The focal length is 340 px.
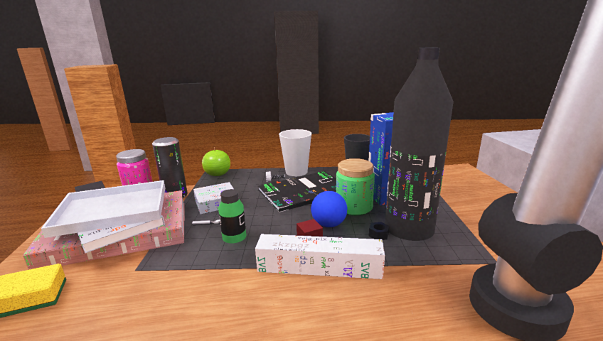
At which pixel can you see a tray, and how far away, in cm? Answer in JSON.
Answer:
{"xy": [106, 207], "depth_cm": 61.2}

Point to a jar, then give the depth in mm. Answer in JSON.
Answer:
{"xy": [356, 185], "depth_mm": 633}

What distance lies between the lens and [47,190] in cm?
229.4

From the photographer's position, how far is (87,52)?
2302 millimetres

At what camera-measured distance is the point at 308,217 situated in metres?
0.664

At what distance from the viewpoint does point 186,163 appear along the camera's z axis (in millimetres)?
2701

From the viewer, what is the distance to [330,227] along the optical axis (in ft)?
2.053

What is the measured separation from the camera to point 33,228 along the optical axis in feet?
5.999

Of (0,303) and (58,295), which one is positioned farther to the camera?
(58,295)

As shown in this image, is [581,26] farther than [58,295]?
No

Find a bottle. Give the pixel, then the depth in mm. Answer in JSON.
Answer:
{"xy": [418, 150], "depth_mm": 520}

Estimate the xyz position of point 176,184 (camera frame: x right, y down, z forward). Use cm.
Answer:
(-27.1, 3.0, 73.3)

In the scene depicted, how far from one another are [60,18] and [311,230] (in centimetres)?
254.4

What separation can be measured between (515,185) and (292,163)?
114.1 centimetres

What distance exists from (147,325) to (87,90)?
169.9 cm

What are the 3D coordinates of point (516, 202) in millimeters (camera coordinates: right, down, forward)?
(246, 37, 386)

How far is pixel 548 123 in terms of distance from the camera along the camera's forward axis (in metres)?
0.347

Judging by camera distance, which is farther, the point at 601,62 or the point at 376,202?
the point at 376,202

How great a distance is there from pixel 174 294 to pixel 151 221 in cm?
15.3

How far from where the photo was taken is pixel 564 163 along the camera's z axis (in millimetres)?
335

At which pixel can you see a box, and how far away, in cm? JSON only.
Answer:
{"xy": [210, 197], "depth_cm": 69.6}
